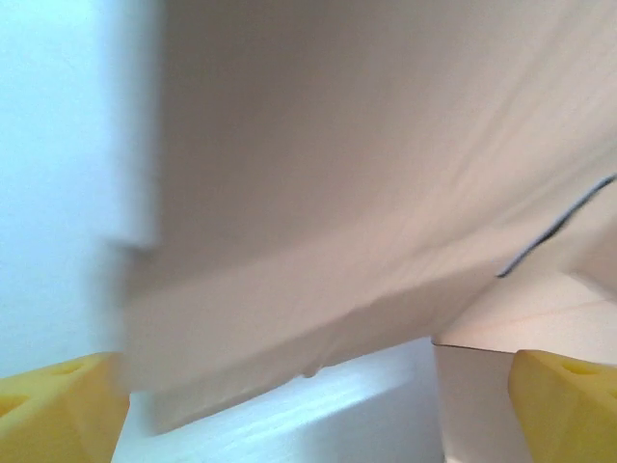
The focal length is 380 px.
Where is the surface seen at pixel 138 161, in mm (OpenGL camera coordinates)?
(-65, 27, -147)

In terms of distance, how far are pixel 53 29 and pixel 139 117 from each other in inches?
1.98

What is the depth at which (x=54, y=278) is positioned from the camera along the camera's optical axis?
0.436ft

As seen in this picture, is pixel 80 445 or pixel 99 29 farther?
pixel 99 29

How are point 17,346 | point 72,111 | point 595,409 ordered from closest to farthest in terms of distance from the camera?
1. point 595,409
2. point 17,346
3. point 72,111

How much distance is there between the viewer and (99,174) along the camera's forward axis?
144 mm

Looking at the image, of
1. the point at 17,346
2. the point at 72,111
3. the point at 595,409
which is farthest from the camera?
the point at 72,111

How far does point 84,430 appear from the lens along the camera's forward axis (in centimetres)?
7.6

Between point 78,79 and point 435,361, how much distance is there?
185mm

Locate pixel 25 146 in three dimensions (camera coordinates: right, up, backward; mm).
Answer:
(-105, 32, -140)

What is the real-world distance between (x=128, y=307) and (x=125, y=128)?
0.230 ft

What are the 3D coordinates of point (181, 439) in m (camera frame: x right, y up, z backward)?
(-0.043, -0.072, -0.131)

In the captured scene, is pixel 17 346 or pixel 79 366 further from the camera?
pixel 17 346

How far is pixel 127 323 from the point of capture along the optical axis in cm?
13.0

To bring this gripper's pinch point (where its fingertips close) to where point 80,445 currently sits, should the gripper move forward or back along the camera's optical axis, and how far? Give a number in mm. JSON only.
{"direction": "back", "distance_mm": 18}

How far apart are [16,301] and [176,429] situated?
0.07 meters

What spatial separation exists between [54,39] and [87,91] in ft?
0.09

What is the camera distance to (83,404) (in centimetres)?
7.6

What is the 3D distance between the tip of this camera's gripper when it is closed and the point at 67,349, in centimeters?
9.2

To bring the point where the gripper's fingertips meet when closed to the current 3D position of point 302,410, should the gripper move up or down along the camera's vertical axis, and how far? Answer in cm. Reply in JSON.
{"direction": "down", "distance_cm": 3.3}

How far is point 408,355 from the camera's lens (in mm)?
155

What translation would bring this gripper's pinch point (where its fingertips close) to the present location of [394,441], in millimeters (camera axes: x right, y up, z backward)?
(33, -47, -53)

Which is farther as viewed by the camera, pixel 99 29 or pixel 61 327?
pixel 99 29

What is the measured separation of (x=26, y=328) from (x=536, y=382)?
15.3 centimetres

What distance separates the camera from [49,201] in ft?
0.45

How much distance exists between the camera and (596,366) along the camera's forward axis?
0.262 feet

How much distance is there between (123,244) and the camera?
14.0 centimetres
